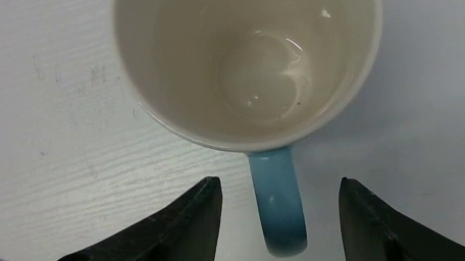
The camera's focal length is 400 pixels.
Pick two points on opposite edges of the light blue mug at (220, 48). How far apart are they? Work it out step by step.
Real size ≈ 7.4 cm
Opposite edges: (114, 9), (353, 97)
Size in pixels = √((353 - 114)² + (97 - 9)²) = 255 px
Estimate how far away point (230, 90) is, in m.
0.21
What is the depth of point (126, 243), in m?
0.09
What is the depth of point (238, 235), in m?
0.21
